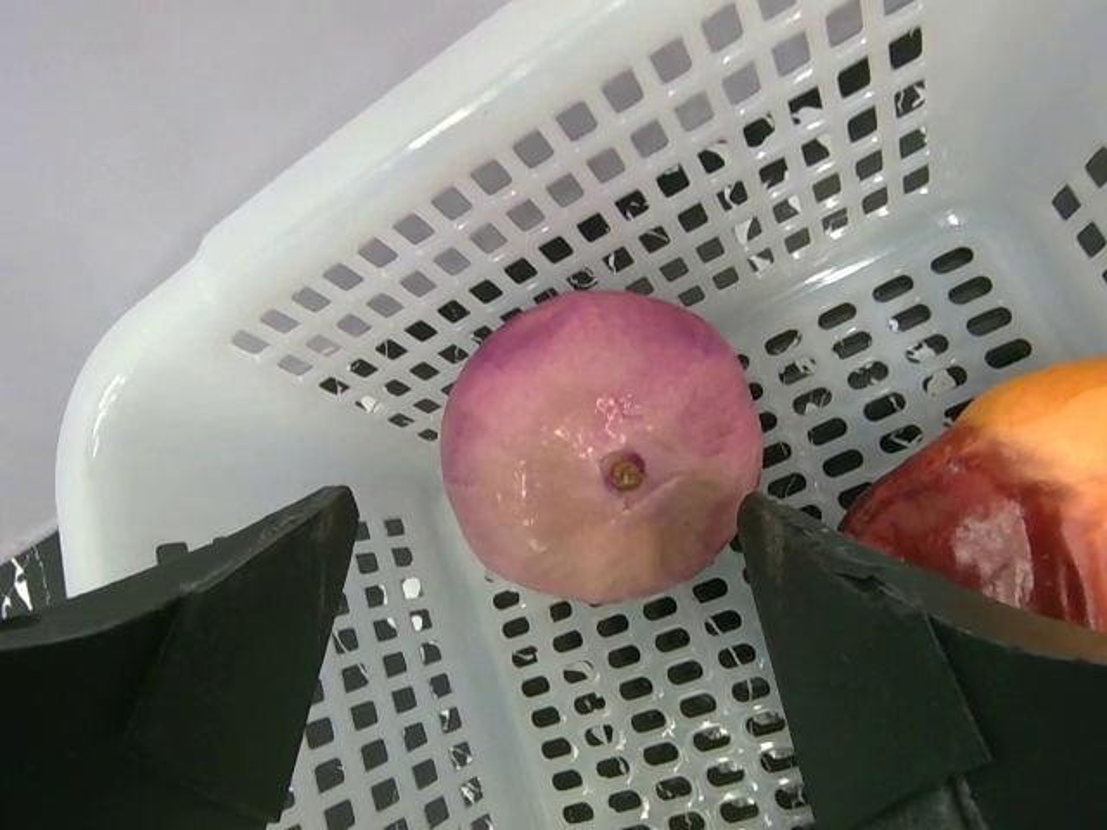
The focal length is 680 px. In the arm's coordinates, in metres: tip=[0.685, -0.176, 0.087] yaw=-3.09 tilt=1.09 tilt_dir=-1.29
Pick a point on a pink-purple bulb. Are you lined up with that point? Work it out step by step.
Pink-purple bulb: at (601, 443)
Spot straight below the gripper: (547, 508)
Offset right in the image ≈ 0.013 m
Offset up in the image ≈ 0.014 m
Image right, in the arm's axes = (cos(yaw), sin(yaw)) = (cos(-3.09), sin(-3.09)) = (-0.999, -0.052)
Image up, in the arm's axes = (-sin(yaw), cos(yaw)) = (0.052, -0.999)
Move = offset right × image right + offset up × image up = 0.013 × (-0.999, -0.052) + 0.014 × (0.052, -0.999) = (-0.012, -0.015) m
New position = tip + move = (0.685, -0.176) + (-0.012, -0.015) = (0.673, -0.191) m
Distance to move = √((-0.012)² + (-0.015)²) = 0.019 m
Lined up (within 0.02 m)? 0.019 < 0.02, so yes
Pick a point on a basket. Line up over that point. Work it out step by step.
Basket: at (210, 312)
Spot straight below the gripper: (547, 508)
Offset right in the image ≈ -0.071 m
Offset up in the image ≈ 0.045 m
Image right, in the arm's axes = (cos(yaw), sin(yaw)) = (cos(-3.09), sin(-3.09)) = (-0.999, -0.052)
Image up, in the arm's axes = (-sin(yaw), cos(yaw)) = (0.052, -0.999)
Move = offset right × image right + offset up × image up = -0.071 × (-0.999, -0.052) + 0.045 × (0.052, -0.999) = (0.073, -0.041) m
New position = tip + move = (0.685, -0.176) + (0.073, -0.041) = (0.758, -0.217) m
Distance to move = √(0.073² + (-0.041)²) = 0.084 m
Lined up to begin with (within 0.02 m)? 0.084 ≥ 0.02, so no
